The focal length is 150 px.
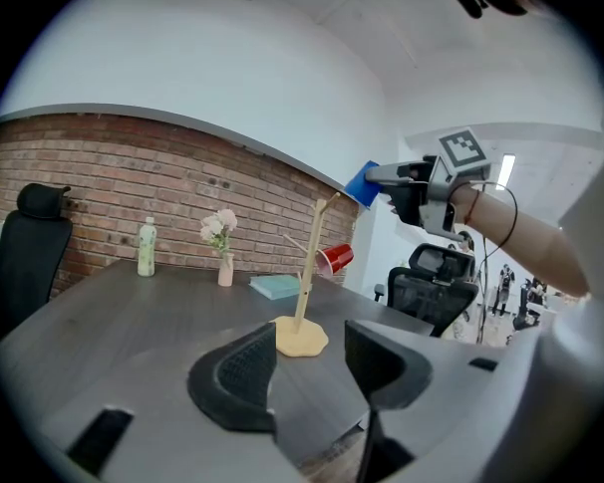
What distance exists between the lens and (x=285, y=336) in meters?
0.321

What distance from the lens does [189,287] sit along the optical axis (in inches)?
18.24

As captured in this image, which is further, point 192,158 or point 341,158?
point 341,158

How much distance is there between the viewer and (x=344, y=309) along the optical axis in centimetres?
56.7

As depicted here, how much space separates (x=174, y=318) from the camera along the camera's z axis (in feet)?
0.924

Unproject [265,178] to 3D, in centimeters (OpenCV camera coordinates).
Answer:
(-21.3, -36.7, 83.3)

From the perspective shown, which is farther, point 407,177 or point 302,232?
point 302,232

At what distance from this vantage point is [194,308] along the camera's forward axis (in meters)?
0.354

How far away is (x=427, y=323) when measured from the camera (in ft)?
1.582

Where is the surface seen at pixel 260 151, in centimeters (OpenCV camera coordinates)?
(-23.0, -49.5, 75.1)

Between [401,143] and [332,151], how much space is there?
73.3 cm

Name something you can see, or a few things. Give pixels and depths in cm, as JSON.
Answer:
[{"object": "red cup", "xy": [336, 259], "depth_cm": 32.6}]

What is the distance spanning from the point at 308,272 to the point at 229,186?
66.7cm

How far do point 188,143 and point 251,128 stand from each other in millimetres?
329

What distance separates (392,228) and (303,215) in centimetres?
91.7

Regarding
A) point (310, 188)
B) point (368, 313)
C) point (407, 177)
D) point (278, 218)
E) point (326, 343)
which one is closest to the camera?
point (407, 177)

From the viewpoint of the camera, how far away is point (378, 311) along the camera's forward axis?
58.8 centimetres

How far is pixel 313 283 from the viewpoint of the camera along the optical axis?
0.881m
